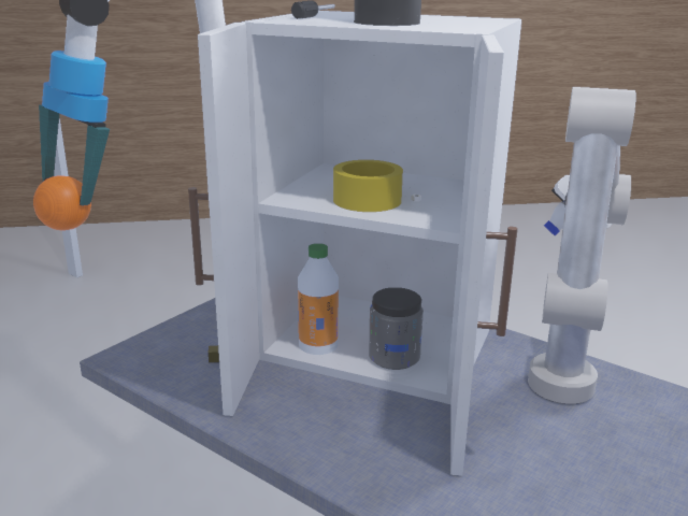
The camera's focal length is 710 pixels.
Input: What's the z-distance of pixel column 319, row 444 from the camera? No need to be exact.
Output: 93 cm.
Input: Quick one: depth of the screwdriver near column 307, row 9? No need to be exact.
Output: 97 cm.
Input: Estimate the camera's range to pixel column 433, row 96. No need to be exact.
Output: 110 cm.
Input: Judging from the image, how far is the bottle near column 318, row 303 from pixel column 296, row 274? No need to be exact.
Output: 12 cm.
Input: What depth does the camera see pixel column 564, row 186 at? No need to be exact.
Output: 119 cm.
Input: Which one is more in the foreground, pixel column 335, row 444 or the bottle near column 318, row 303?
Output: Pixel column 335, row 444.
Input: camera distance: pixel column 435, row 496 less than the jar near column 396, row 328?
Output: Yes.
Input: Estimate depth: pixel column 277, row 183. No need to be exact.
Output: 107 cm.
